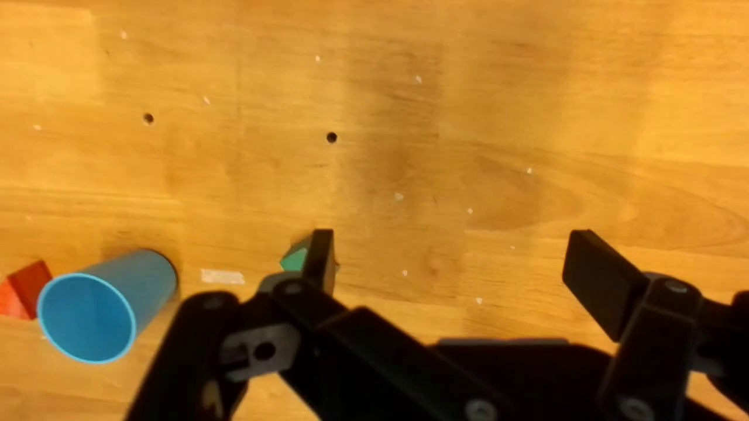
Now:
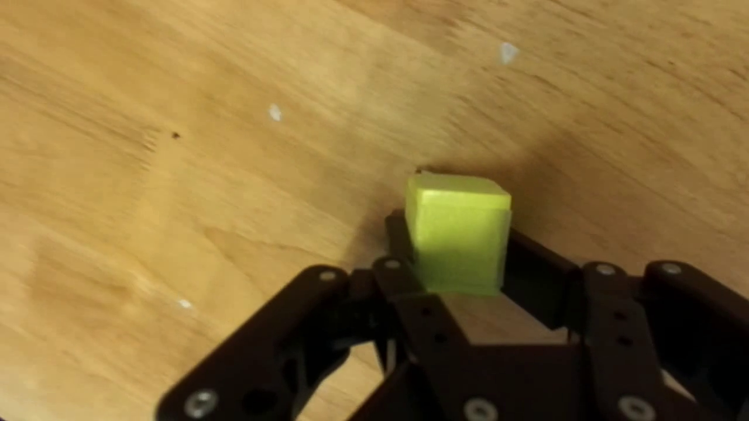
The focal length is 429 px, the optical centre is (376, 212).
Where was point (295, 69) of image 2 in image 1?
hidden
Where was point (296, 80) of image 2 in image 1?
hidden
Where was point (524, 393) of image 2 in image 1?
on the gripper
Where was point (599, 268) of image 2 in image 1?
on the gripper
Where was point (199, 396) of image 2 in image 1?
on the gripper
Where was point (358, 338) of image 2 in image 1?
on the gripper
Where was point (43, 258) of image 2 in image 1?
out of view
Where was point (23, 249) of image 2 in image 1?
out of view
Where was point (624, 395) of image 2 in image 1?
on the gripper
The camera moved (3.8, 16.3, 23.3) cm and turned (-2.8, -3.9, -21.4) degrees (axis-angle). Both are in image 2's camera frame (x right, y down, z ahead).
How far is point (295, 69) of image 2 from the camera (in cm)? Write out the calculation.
Match in image 1: hidden, so can't triangulate
Estimated depth: about 17.3 cm
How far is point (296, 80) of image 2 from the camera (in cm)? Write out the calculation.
Match in image 1: hidden, so can't triangulate
Estimated depth: about 17.4 cm
